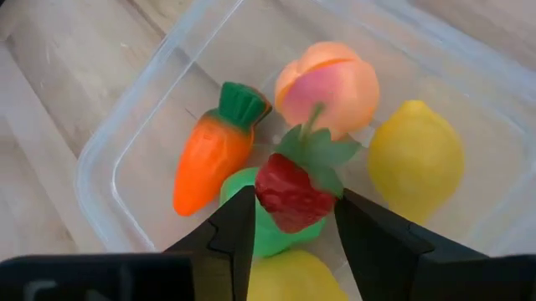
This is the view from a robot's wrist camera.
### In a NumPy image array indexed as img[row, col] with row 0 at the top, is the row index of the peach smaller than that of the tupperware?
yes

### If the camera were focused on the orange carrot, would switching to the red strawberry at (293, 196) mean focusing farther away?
no

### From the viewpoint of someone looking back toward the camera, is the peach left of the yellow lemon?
no

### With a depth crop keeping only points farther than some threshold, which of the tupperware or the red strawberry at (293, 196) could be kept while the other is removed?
the tupperware

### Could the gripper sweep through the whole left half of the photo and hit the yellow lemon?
no

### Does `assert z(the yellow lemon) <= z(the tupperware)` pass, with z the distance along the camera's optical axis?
yes

